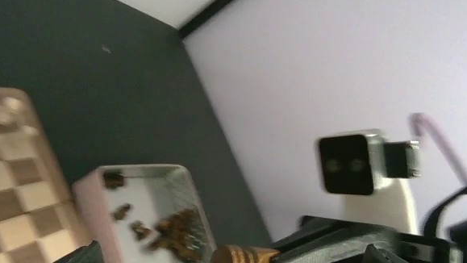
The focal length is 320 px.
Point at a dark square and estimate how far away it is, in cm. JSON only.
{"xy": [3, 202], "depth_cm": 29.5}
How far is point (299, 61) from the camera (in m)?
0.77
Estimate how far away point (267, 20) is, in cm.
80.1
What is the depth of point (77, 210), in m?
0.36
